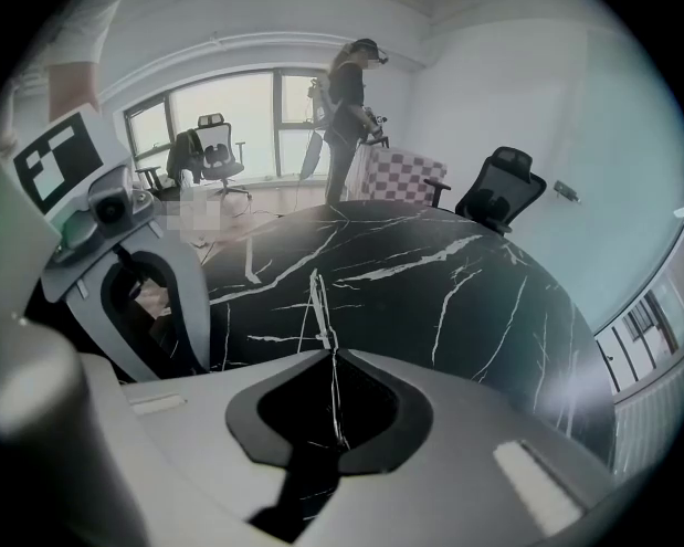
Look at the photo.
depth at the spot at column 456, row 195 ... 158 cm
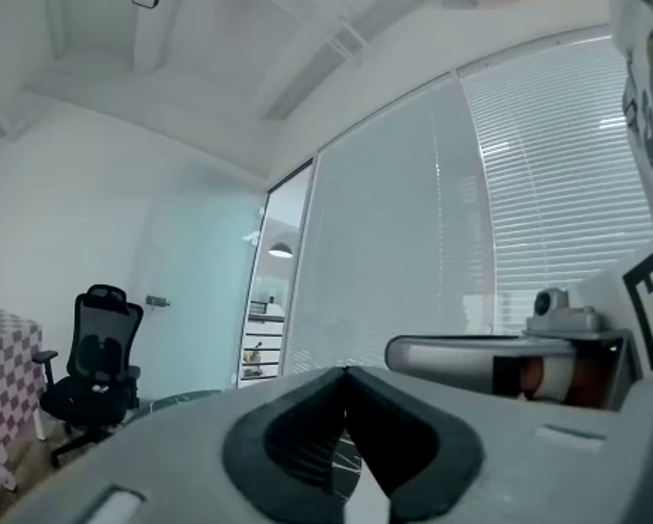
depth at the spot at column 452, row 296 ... 64 cm
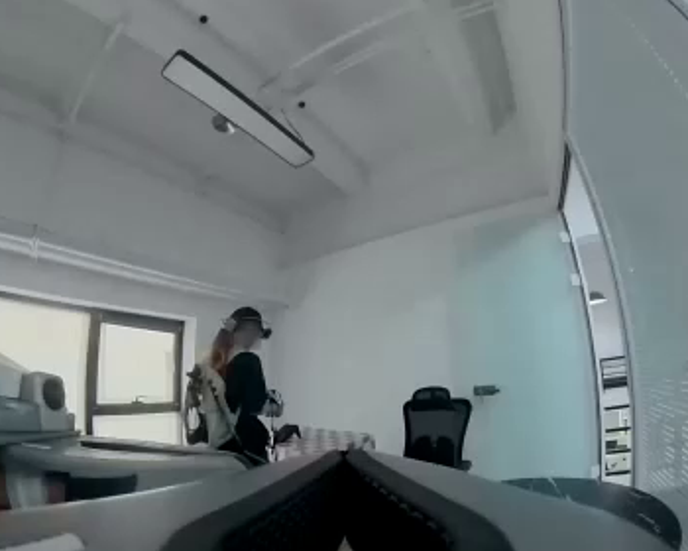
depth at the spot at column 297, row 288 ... 360 cm
